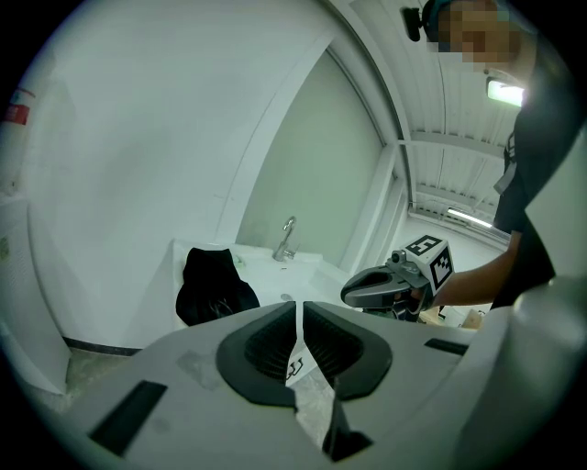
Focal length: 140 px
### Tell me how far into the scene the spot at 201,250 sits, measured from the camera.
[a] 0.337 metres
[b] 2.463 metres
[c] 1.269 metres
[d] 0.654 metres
a

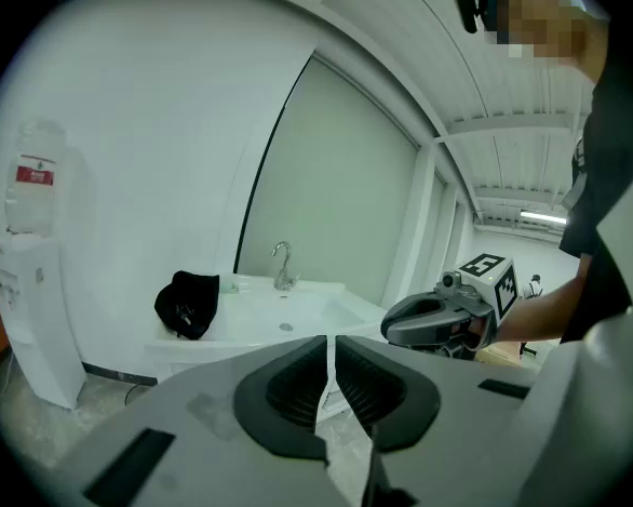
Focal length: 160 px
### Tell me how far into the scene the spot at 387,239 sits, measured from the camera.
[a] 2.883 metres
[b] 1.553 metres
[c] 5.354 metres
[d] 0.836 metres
b

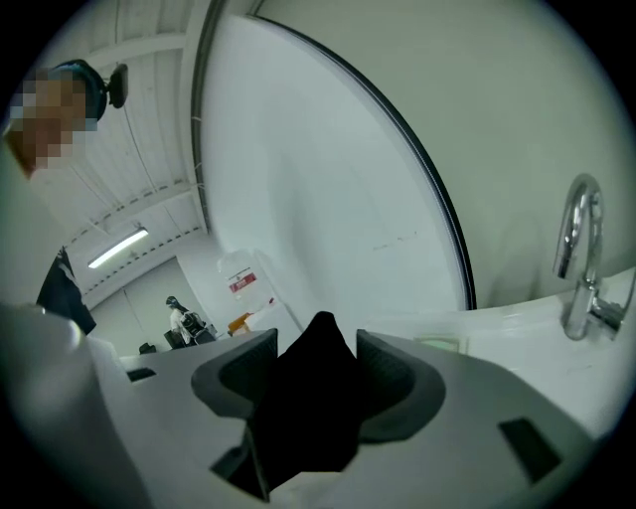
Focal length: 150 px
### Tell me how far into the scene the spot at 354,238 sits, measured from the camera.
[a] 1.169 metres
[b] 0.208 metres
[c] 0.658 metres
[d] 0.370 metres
d

